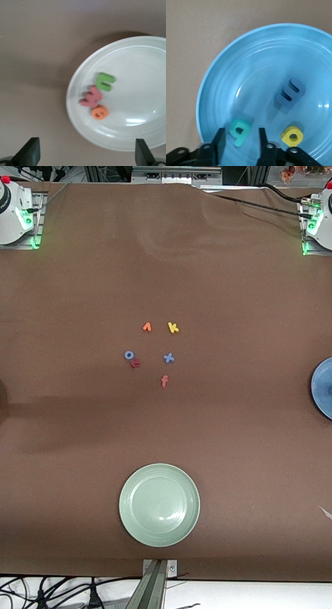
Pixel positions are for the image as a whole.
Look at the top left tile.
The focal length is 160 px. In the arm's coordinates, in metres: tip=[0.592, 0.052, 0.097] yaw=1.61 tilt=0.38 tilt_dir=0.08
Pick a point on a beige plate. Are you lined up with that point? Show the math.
Beige plate: at (162, 86)
Going straight down, the gripper lands at: (90, 95)
Error right in the picture ≈ 0.106 m
Error up in the picture ≈ 0.011 m
Picture right, in the arm's axes = (cos(yaw), sin(yaw)) = (cos(1.61), sin(1.61)) = (-0.039, 0.999)
Picture up, in the arm's axes = (-sin(yaw), cos(yaw)) = (-0.999, -0.039)
Move = error right × picture right + error up × picture up = 0.106 × (-0.039, 0.999) + 0.011 × (-0.999, -0.039) = (-0.015, 0.105) m
Goal = tip + move = (0.592, 0.052) + (-0.015, 0.105) = (0.577, 0.157) m
Length of the move = √((-0.015)² + 0.105²) = 0.106 m
Lined up (within 0.02 m)? 0.106 ≥ 0.02, so no
